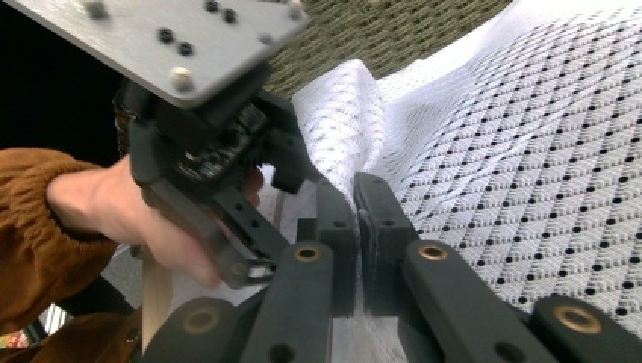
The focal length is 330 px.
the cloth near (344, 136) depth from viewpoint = 126 millimeters
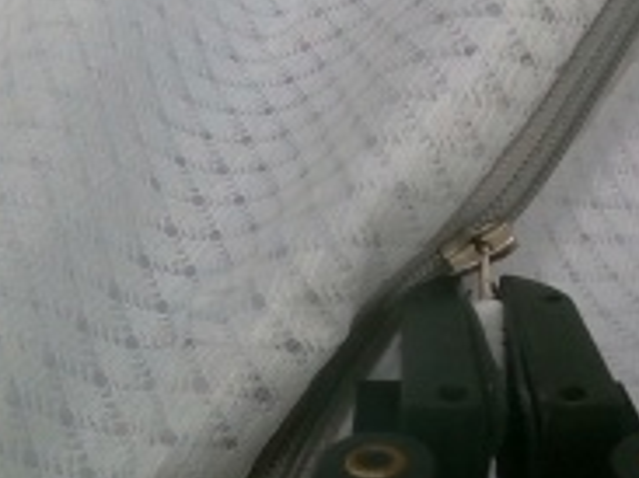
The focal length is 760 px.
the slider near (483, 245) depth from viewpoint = 101 millimeters
